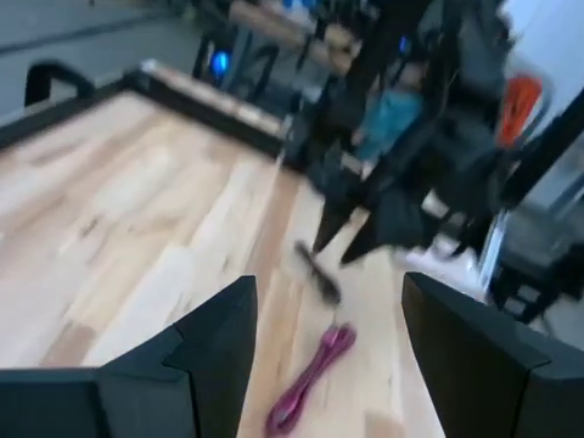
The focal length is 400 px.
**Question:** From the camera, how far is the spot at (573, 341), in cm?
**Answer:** I'd say 249.6 cm.

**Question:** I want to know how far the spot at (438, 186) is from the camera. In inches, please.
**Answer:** Its depth is about 14.7 in.

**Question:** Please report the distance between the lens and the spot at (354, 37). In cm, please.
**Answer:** Looks like 207.9 cm.

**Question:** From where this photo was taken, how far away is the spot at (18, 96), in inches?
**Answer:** Its depth is about 79.0 in.

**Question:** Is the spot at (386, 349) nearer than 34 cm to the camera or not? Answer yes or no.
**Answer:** No

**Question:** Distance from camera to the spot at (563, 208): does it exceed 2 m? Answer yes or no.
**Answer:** Yes

